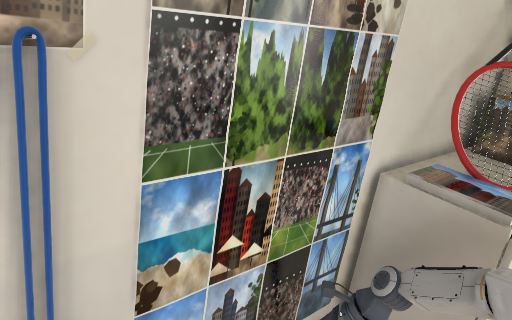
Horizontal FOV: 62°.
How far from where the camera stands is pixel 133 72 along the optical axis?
1.615ft

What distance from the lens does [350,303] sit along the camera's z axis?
2.653 feet

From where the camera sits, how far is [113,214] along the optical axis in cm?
54.3

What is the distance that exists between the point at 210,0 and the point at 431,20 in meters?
0.587

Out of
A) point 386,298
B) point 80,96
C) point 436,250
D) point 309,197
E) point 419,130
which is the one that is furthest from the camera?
point 419,130

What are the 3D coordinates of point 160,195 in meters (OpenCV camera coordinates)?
(-0.131, 0.049, 0.581)

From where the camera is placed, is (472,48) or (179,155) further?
(472,48)

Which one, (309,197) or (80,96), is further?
(309,197)

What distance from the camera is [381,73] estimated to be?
0.848 metres

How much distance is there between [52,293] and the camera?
49.8 cm

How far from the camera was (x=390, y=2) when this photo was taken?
2.568 feet

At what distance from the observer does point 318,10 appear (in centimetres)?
66.2

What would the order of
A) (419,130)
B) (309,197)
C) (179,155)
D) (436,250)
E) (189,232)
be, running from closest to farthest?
(179,155) → (189,232) → (309,197) → (436,250) → (419,130)

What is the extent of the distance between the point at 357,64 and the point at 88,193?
20.57 inches

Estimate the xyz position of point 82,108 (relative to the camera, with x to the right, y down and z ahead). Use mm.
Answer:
(-191, -57, 467)

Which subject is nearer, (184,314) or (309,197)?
(184,314)

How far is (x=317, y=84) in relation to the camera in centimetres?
72.4

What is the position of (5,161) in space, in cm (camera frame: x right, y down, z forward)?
(-25.6, 0.2, 43.3)

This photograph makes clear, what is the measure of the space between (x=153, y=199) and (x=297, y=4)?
350 millimetres

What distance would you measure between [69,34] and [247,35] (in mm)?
238

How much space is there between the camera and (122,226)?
22.01 inches

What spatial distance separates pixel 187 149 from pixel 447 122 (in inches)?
33.54

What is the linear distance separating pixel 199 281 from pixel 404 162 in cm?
62.7
